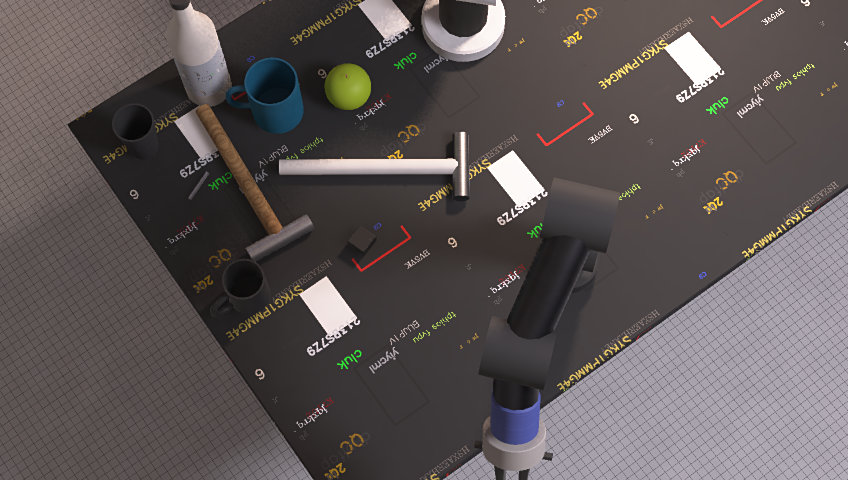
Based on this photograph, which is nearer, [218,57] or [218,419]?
[218,57]

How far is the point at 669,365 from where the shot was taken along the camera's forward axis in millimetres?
2932

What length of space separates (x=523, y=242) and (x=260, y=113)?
0.466 meters

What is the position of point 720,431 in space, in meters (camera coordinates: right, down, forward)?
(0.587, 0.379, 2.886)

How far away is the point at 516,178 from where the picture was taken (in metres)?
2.352

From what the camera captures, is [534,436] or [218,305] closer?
[534,436]

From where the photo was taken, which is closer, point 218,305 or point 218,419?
point 218,305

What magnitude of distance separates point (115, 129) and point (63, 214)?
82.0 centimetres

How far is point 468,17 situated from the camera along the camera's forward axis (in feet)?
7.669

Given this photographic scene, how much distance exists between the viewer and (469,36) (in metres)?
2.399

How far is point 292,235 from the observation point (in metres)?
2.298

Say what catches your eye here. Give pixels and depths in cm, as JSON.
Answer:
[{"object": "hammer", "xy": [253, 193], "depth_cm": 232.0}]

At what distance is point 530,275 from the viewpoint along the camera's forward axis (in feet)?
5.865

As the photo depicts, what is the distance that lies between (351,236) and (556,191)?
60.9cm

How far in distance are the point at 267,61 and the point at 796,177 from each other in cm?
86.8

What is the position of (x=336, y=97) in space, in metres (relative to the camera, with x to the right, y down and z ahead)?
(-0.141, -0.229, 2.345)

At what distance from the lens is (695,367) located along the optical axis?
115.36 inches

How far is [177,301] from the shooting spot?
117.64 inches
